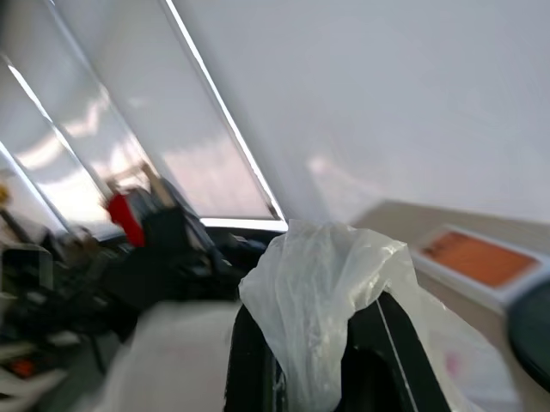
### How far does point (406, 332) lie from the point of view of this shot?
Roughly 2.5 in

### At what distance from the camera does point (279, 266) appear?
Roughly 2.9 in

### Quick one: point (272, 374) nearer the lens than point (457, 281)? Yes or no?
Yes

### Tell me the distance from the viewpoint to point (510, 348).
Roughly 13.6 in

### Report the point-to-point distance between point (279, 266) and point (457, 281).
Roughly 18.1 in

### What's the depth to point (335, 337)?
Roughly 2.4 in

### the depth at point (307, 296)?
Roughly 2.6 in

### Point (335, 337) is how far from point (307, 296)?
Roughly 0.4 in

